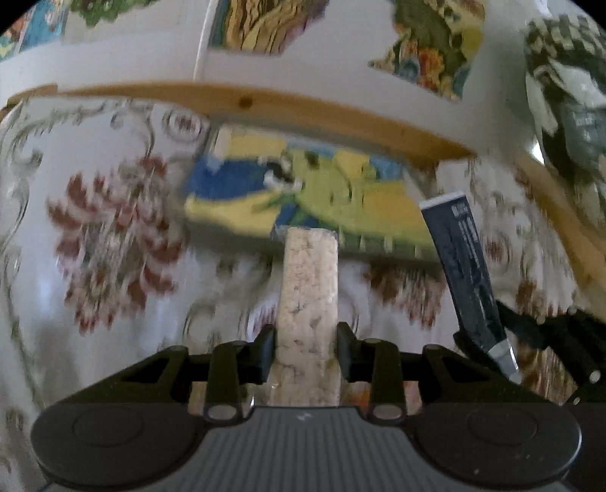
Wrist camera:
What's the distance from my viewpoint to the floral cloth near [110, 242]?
Roughly 0.220m.
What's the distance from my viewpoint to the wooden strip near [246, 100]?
Roughly 0.384m.
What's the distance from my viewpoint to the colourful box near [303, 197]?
Roughly 0.370m.
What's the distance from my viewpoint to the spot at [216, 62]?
Roughly 0.377m.
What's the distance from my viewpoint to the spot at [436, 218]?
Roughly 0.218m.
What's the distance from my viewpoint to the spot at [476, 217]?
Roughly 0.388m.
